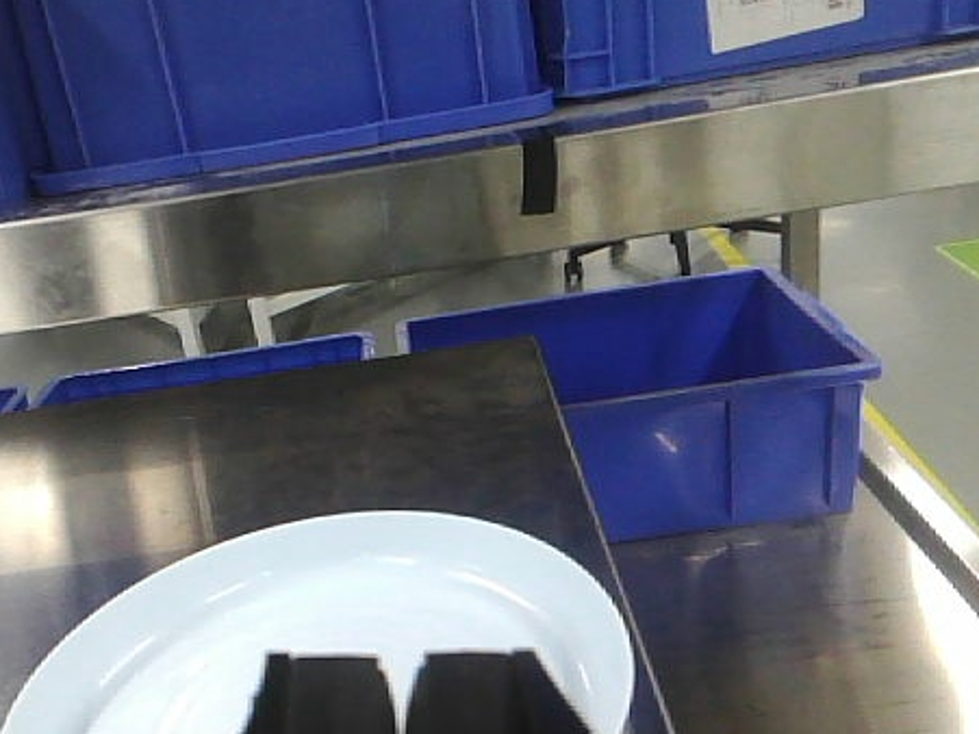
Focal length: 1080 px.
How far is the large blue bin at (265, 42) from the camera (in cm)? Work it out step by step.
Real size ≈ 29.9 cm
Opposite edges: (34, 72), (529, 8)
Size in pixels = √((529 − 34)² + (72 − 8)²) = 499 px
Depth = focal length × real size / size in pixels = 1080 × 29.9 / 499 = 64.7 cm
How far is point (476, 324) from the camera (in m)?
1.234
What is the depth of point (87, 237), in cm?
59.0
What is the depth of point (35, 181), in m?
0.660
